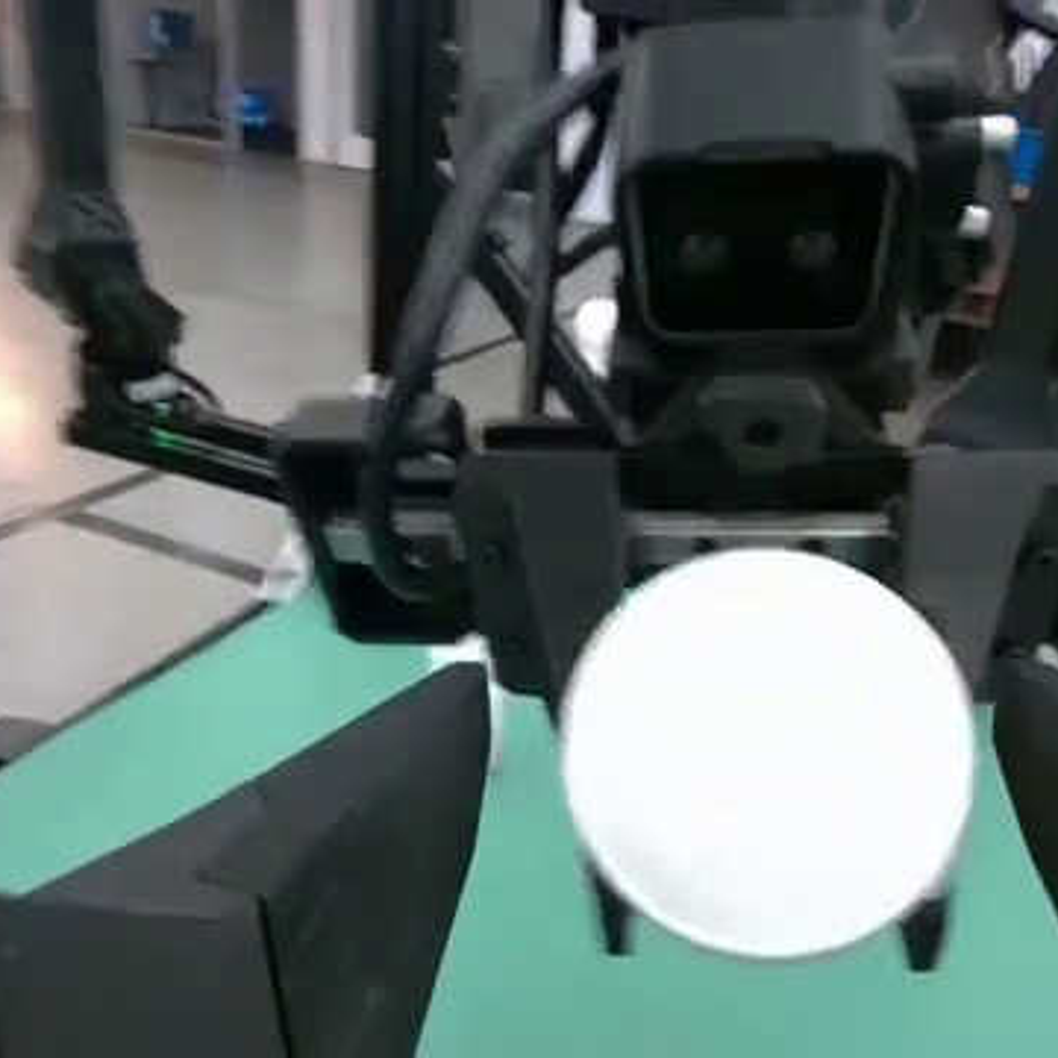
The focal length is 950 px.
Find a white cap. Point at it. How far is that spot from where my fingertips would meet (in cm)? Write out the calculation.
Where the fingertips would meet: at (740, 694), depth: about 10.9 cm
White cap: at (768, 756), depth: about 9.7 cm
Ahead = object depth - fingertip depth = 9.7 - 10.9 = -1.2 cm
Right of the fingertips: about 0.2 cm
Down from the fingertips: about 0.4 cm
Total distance = sqrt(ahead^2 + right^2 + down^2) = sqrt((-1.2)^2 + 0.2^2 + 0.4^2) = 1.3 cm
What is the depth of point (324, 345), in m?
3.46
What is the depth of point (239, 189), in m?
5.22
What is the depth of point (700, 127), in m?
0.15
